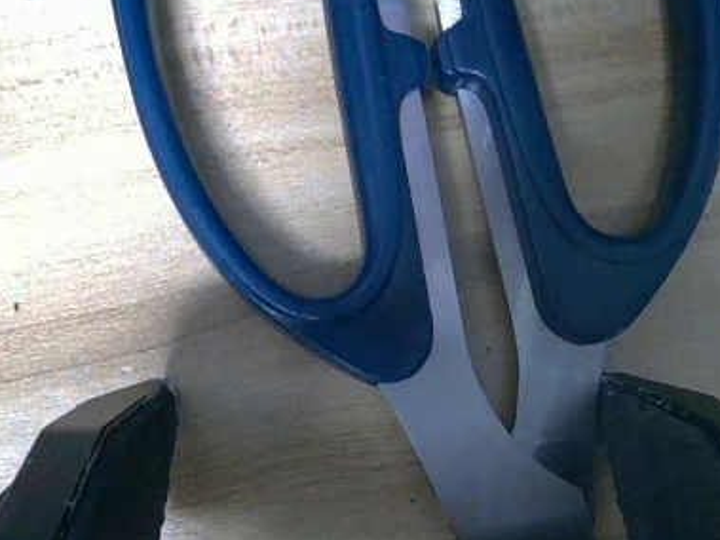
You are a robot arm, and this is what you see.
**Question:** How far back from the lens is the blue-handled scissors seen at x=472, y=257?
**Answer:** About 10.7 cm from the camera.

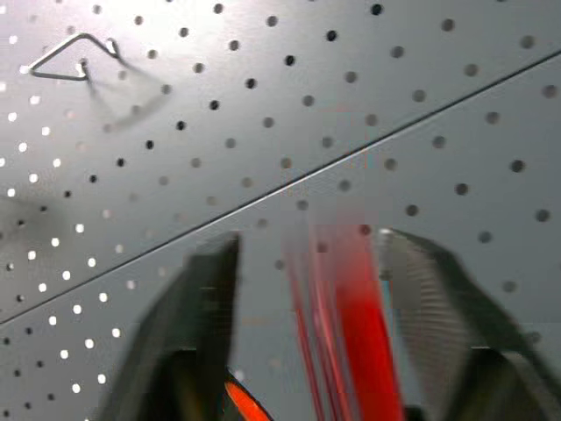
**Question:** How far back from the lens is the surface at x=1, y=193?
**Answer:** About 30.2 cm from the camera.

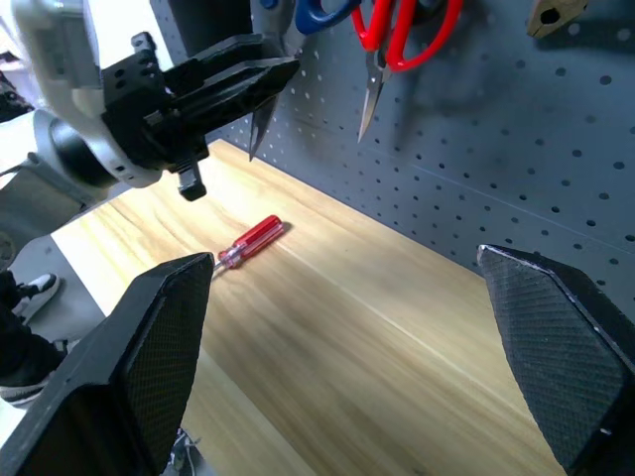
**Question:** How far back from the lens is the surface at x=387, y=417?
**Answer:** About 32.0 cm from the camera.

